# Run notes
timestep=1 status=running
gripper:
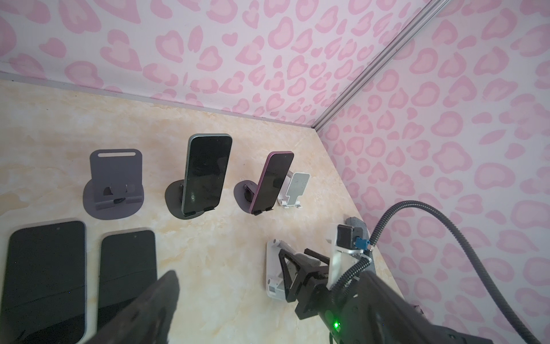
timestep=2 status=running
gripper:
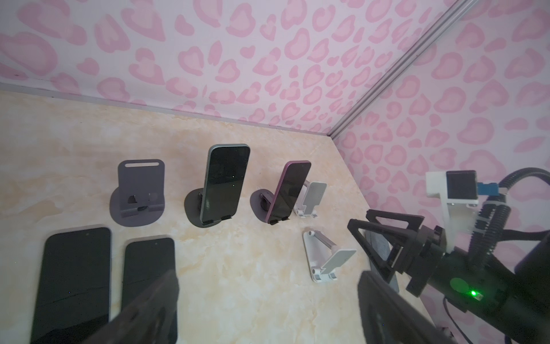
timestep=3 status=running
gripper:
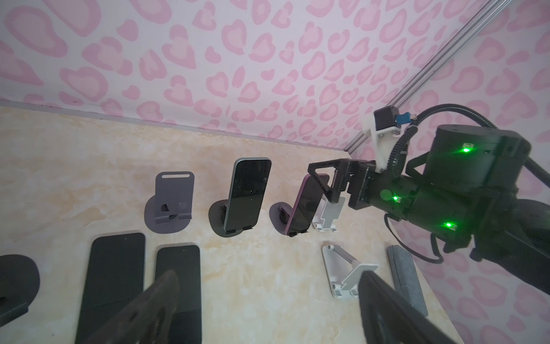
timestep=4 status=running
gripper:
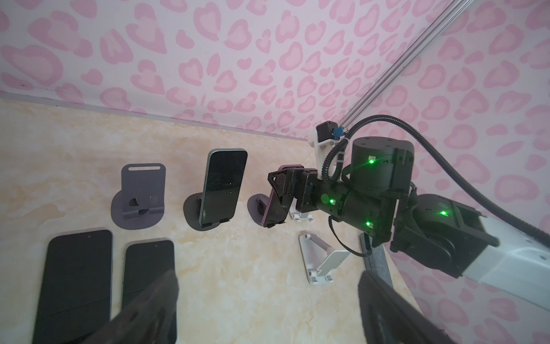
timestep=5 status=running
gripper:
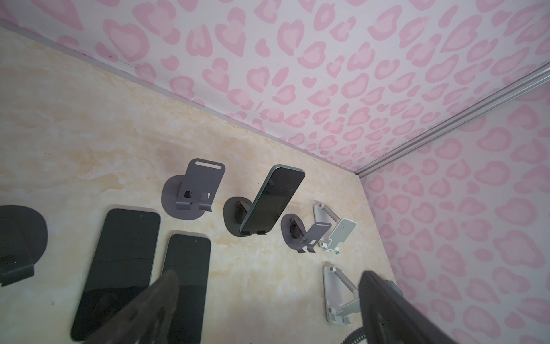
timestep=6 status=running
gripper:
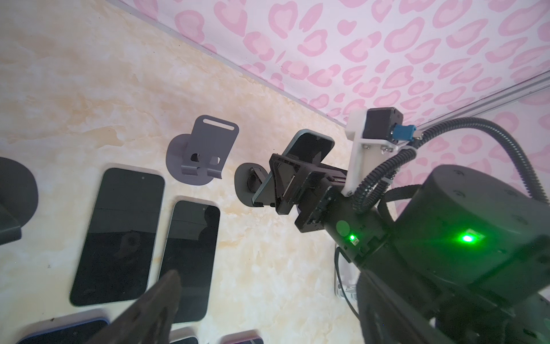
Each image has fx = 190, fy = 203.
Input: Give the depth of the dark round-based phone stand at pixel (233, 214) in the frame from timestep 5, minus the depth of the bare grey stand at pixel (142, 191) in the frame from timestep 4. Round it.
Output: 10 cm.
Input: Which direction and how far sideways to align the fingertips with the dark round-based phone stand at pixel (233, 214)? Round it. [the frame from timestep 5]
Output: 7 cm left.
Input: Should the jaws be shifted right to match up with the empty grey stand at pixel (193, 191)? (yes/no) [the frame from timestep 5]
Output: No.
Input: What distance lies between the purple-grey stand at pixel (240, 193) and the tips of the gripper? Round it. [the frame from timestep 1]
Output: 39 cm.
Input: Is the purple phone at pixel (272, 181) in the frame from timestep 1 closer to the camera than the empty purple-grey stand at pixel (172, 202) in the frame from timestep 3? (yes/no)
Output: No.
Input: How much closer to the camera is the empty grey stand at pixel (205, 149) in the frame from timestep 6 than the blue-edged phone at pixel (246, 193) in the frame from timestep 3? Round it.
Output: 9 cm.
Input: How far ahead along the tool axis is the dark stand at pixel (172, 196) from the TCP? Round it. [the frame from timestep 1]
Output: 26 cm.
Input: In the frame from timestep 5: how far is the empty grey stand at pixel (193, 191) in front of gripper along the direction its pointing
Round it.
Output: 20 cm.
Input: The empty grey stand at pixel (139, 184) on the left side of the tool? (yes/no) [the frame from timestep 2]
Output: Yes.
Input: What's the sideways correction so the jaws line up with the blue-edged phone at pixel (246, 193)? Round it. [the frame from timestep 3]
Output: 3 cm left.
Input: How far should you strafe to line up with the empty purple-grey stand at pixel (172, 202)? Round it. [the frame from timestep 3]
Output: 16 cm left.
